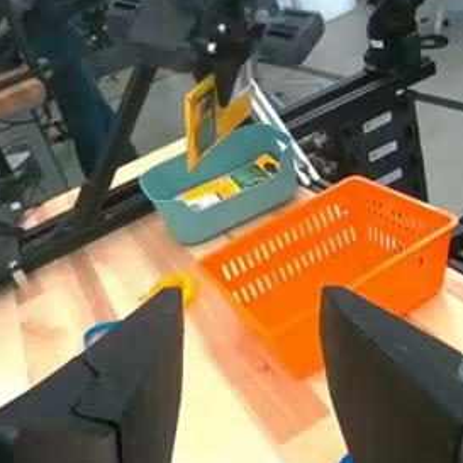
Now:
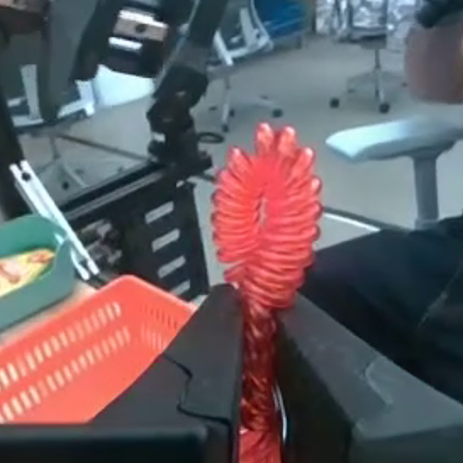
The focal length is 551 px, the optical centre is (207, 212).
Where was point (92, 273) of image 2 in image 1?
[312, 179]
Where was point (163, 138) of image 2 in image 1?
[382, 45]
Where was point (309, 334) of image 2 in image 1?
on the gripper
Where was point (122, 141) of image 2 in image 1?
[324, 61]
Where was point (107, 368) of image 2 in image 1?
[334, 265]
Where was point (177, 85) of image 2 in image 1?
out of view
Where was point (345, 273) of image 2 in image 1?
out of view
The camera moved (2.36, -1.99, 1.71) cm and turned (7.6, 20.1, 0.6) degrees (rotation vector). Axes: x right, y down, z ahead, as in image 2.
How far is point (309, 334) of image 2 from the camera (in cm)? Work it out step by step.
Match in image 1: it moves with the camera, so can't triangulate
Estimated depth ≈ 8.1 cm
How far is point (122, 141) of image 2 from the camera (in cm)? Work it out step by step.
Match in image 1: (324, 61)
Lens distortion: small
Without the rotation = (324, 61) rotated by (-7.6, -20.1, -0.6) degrees = (127, 139)
Shift in x = 127 − 122 = 5 px, too small to triangulate
Estimated depth ≈ 340.8 cm
